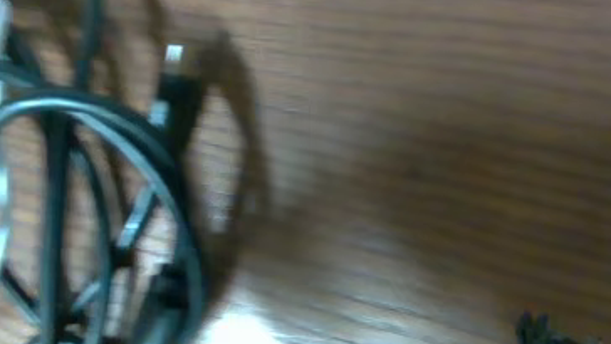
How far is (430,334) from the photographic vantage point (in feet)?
0.401

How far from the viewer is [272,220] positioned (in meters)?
0.131

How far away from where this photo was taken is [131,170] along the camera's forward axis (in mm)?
140

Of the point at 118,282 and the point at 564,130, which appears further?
the point at 118,282

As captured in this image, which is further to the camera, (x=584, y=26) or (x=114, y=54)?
(x=114, y=54)

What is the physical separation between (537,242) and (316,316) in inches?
1.99

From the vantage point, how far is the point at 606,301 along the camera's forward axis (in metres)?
0.114

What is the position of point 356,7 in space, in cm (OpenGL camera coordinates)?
(1.1, 3.7, -12.7)

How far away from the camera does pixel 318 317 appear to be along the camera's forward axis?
0.421 ft

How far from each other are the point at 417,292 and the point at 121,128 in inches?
2.87

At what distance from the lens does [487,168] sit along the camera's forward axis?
0.394ft

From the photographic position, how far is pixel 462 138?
121 millimetres

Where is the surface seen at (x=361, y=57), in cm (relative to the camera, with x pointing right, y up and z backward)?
(1.2, 2.6, -12.6)

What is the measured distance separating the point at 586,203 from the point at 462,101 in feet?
0.106

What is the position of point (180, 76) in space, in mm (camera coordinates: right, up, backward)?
(-30, 23, -129)

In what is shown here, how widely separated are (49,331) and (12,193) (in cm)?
4.5

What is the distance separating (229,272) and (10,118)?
61 mm

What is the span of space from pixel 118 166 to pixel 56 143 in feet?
0.074

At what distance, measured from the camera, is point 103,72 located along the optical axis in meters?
0.142

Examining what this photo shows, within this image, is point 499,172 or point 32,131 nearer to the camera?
point 499,172

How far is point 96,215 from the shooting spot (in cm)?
13.8
